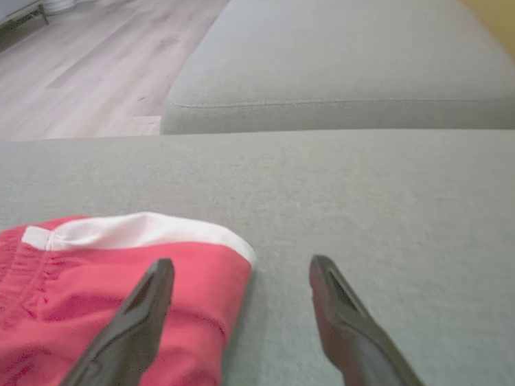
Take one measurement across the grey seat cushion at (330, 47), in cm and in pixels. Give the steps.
Actual span: about 49.9 cm
Opposite edges: (196, 50), (499, 45)
Apparent span = sqrt((499 - 196)^2 + (50 - 45)^2) = 303 px
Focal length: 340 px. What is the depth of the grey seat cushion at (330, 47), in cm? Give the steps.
Distance from the camera = focal length * actual span / apparent span = 340 * 49.9 / 303 = 56.0 cm
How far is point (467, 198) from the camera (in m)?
0.248
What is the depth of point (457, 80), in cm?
44.3
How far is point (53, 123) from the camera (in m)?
1.319
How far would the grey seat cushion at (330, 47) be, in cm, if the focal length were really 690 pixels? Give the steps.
Distance from the camera = focal length * actual span / apparent span = 690 * 49.9 / 303 = 113.6 cm
